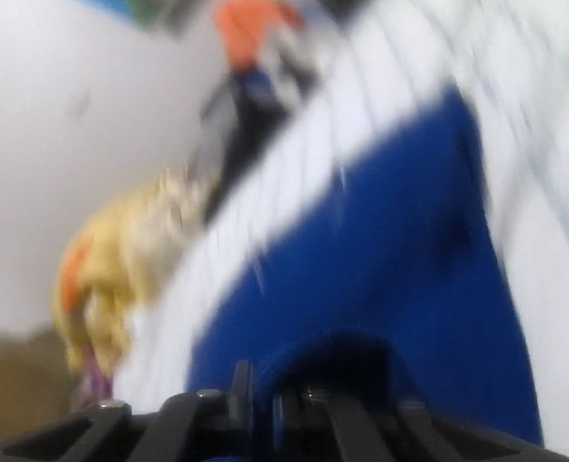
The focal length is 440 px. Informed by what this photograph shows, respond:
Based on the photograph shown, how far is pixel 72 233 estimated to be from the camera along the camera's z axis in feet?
7.484

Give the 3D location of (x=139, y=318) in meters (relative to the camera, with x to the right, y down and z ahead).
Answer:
(-0.321, 0.190, 0.910)

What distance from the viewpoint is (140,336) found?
85.3cm

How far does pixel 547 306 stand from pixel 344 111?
42.8 centimetres

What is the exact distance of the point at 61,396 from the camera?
5.445 feet

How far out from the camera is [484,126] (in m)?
0.293

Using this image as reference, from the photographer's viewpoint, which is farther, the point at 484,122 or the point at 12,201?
the point at 12,201

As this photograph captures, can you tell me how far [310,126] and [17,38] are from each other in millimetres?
2178

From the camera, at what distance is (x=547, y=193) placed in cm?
21.7

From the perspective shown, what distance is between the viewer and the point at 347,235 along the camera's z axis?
38.6cm

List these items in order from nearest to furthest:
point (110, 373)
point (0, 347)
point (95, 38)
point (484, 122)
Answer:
point (484, 122), point (110, 373), point (0, 347), point (95, 38)

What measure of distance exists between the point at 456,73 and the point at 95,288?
1.022 metres

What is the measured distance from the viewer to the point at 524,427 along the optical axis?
6.32 inches

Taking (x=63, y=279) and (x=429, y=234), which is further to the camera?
(x=63, y=279)

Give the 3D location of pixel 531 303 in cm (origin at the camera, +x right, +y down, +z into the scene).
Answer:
(12.7, 3.5, 19.6)

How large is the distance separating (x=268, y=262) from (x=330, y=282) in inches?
6.27

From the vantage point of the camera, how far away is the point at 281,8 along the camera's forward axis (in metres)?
1.403

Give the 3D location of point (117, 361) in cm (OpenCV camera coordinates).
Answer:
(-43.6, 33.6, 104.0)

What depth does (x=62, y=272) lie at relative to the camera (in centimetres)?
111.9

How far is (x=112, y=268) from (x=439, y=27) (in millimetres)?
981

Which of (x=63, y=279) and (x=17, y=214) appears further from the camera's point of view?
(x=17, y=214)

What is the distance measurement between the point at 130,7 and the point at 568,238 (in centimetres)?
241.4

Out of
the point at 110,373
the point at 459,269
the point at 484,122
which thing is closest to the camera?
the point at 459,269
